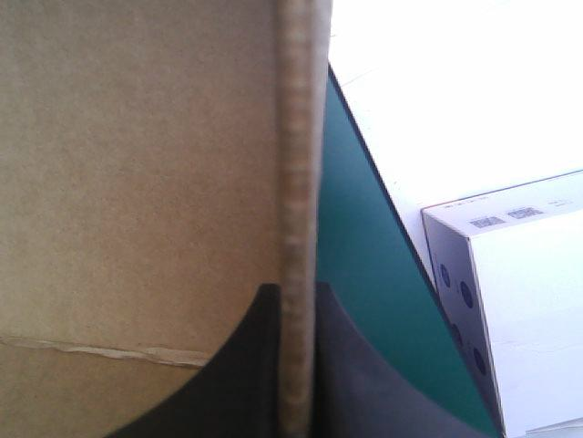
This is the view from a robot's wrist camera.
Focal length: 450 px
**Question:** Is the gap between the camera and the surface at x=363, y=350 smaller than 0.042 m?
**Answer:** No.

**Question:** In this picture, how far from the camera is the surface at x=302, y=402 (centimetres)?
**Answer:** Estimated at 9.4 cm.

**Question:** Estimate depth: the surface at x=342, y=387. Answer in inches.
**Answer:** Around 2.9 in.

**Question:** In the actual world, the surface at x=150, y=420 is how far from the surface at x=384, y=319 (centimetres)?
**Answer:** The distance is about 16.7 cm.

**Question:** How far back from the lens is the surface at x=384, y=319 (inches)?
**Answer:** I'd estimate 8.4 in.

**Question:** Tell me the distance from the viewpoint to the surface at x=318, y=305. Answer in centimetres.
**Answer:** 10.4 cm or so.

